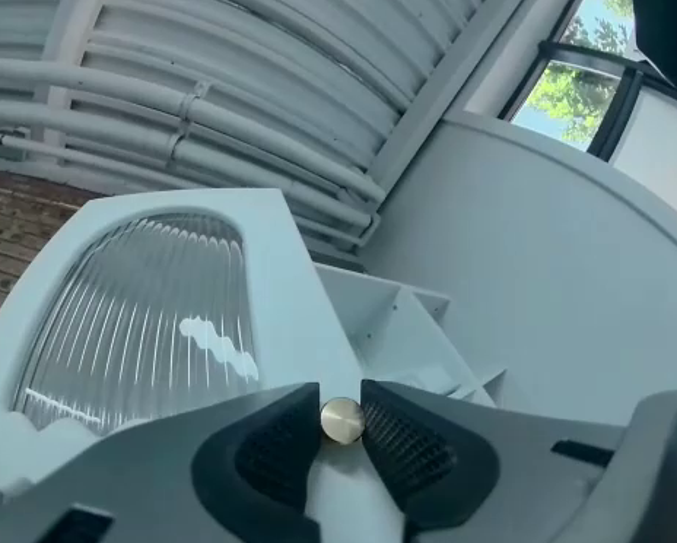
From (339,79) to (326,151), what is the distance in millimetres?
456

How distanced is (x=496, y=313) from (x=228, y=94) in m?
1.709

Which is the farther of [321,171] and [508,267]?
[321,171]

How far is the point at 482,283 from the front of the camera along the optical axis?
35.03 inches

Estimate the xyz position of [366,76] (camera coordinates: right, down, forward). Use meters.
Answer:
(0.170, -1.201, 1.091)

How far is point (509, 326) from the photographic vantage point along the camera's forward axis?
753 millimetres

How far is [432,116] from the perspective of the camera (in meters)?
1.157

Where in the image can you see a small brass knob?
[342,421]

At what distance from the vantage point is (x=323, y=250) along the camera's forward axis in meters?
1.420

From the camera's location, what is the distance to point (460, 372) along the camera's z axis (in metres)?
0.443

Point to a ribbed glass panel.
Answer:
(136,314)

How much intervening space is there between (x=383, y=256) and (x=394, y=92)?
110.0cm

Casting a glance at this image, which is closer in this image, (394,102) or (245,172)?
(245,172)

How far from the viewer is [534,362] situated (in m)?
0.562

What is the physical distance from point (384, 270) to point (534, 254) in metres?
0.839

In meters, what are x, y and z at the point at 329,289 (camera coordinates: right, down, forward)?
(-0.023, 0.044, 0.531)

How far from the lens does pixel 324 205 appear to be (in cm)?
109.4

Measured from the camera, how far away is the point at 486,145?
94.4cm

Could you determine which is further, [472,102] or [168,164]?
[472,102]
